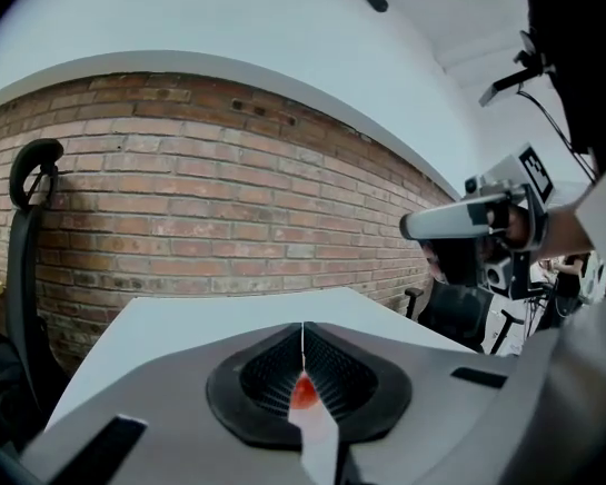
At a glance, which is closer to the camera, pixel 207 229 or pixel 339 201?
pixel 207 229

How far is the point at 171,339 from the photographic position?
26.5 centimetres

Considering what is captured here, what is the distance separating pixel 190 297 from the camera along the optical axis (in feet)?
1.438

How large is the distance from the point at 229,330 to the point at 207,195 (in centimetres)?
36.3

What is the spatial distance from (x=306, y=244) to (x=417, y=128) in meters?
0.823

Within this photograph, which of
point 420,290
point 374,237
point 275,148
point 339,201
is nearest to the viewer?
point 275,148

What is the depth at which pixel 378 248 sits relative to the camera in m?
0.796

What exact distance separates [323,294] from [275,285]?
0.614 feet

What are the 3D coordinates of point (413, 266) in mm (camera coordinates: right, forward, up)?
(742, 1007, -159)

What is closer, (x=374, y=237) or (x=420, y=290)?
(x=374, y=237)

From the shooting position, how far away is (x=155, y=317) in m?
0.312

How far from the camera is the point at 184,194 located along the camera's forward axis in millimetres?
402

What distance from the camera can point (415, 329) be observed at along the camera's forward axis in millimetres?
391

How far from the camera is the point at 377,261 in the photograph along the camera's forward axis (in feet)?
2.650

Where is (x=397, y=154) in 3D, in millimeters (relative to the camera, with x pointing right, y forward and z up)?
(468, 720, 444)

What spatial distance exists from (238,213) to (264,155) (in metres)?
0.200

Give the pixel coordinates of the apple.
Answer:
(303,391)

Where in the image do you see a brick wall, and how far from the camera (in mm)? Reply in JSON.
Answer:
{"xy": [228, 221], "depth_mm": 470}

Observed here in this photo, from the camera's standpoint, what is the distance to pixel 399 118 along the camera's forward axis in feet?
1.929
